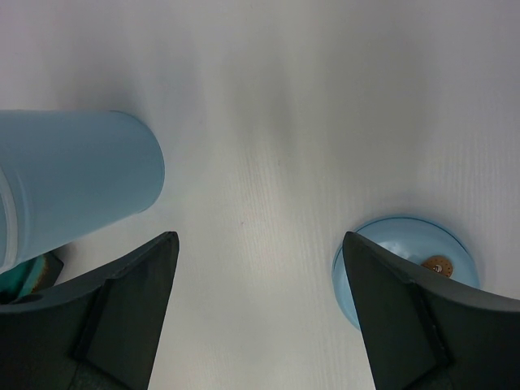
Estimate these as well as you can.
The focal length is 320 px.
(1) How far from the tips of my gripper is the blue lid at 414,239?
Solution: The gap is 6 in.
